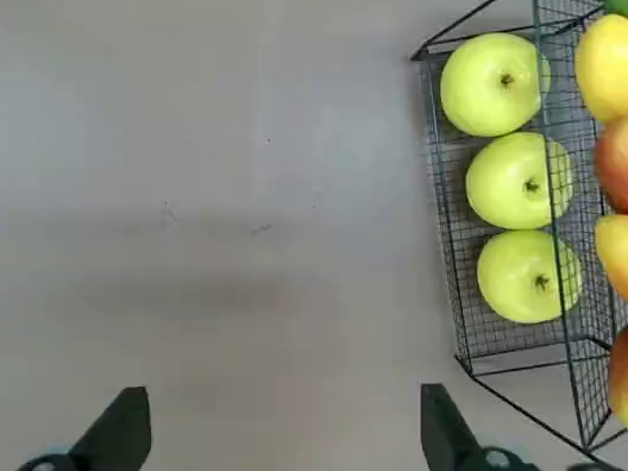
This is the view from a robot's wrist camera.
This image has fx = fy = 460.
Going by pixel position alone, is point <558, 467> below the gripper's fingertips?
Yes.
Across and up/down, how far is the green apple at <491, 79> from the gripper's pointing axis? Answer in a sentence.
Aligning the claw with the green apple at <491, 79> in the tool frame takes 18.7cm right and 16.8cm up.
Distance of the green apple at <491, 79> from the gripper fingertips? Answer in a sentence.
From the end effector fingertips to the green apple at <491, 79> it is 41.7cm.
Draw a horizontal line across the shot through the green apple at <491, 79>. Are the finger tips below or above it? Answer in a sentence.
In the shot, the finger tips are below the green apple at <491, 79>.
